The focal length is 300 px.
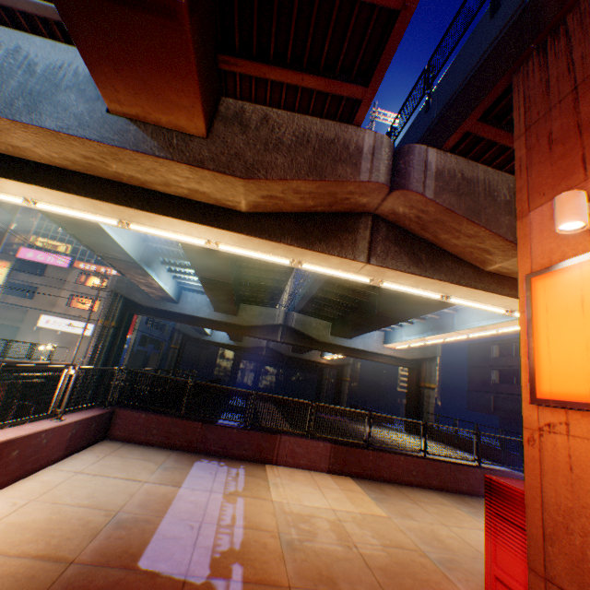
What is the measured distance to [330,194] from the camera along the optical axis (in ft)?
24.1

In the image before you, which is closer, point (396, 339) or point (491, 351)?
point (396, 339)

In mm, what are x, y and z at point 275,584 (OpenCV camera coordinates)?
(-287, 4183, 4270)

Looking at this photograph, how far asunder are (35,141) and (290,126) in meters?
5.68

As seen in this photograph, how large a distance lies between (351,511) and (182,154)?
9.33 m

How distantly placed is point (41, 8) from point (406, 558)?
1282 centimetres

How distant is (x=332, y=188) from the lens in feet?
23.3

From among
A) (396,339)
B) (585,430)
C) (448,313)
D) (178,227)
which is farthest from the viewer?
(396,339)

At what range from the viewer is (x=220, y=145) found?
659cm

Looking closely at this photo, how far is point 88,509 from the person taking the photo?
208 inches

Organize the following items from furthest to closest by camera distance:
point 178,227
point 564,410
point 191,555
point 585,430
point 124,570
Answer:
point 178,227 > point 191,555 > point 124,570 > point 564,410 > point 585,430

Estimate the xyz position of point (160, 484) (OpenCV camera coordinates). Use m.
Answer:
(-3.12, 4.41, 6.86)

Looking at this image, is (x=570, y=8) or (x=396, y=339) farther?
(x=396, y=339)

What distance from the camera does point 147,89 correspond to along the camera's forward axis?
571 centimetres

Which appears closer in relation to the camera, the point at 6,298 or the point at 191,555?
the point at 191,555

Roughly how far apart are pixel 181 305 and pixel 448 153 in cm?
2464

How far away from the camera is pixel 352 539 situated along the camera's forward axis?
235 inches

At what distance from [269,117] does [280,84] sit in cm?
81

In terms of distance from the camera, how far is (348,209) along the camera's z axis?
8148 mm

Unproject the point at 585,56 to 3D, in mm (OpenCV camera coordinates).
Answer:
(3948, -3234, 4004)

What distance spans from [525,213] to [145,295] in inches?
1108

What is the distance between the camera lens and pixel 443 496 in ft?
32.9

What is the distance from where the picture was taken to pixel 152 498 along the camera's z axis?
20.1 ft
